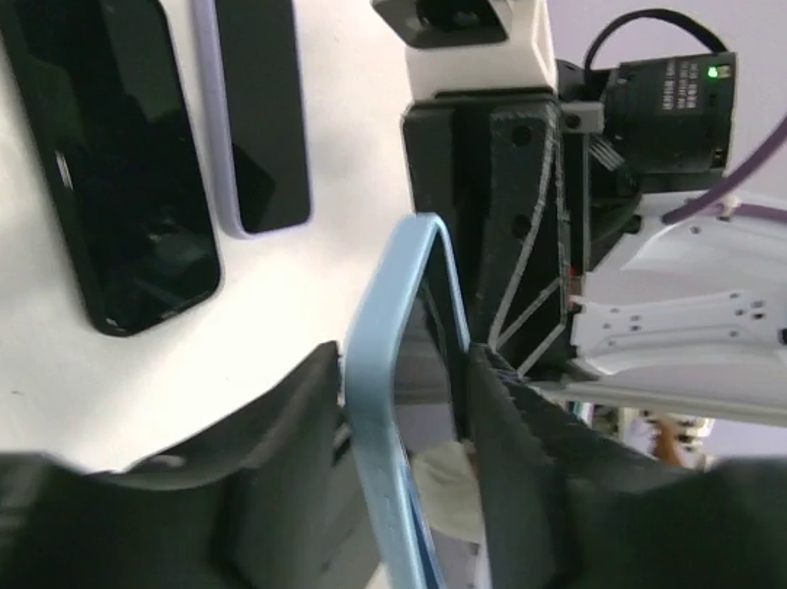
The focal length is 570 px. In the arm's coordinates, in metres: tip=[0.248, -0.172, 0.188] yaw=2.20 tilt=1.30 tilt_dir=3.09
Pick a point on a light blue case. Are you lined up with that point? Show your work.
Light blue case: at (403, 540)
Where the gripper would land if it went straight down: (1, 326)
Gap right in the image ~ 0.002 m
Gap up in the image ~ -0.051 m
Image right, in the arm's axes = (cos(yaw), sin(yaw)) = (cos(2.20), sin(2.20)) = (-0.589, 0.808)
Image up, in the arm's axes = (-sin(yaw), cos(yaw)) = (-0.808, -0.589)
Move = gap right * image right + gap up * image up = 0.002 * (-0.589, 0.808) + (-0.051) * (-0.808, -0.589) = (0.040, 0.032) m
New position = tip + move = (0.248, -0.172) + (0.040, 0.032) = (0.288, -0.140) m
Distance to move = sqrt(0.040**2 + 0.032**2) = 0.051 m
Lined up (within 0.02 m)? 0.051 >= 0.02, so no
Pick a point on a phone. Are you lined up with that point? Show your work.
Phone: at (88, 45)
Where the gripper would land if it went straight down: (1, 326)
Gap right in the image ~ 0.028 m
Gap up in the image ~ 0.115 m
Image right, in the arm's axes = (cos(yaw), sin(yaw)) = (cos(2.20), sin(2.20)) = (-0.589, 0.808)
Image up, in the arm's axes = (-sin(yaw), cos(yaw)) = (-0.808, -0.589)
Move = gap right * image right + gap up * image up = 0.028 * (-0.589, 0.808) + 0.115 * (-0.808, -0.589) = (-0.109, -0.045) m
New position = tip + move = (0.248, -0.172) + (-0.109, -0.045) = (0.139, -0.217) m
Distance to move = sqrt((-0.109)**2 + (-0.045)**2) = 0.118 m
Lined up (within 0.02 m)? 0.118 >= 0.02, so no
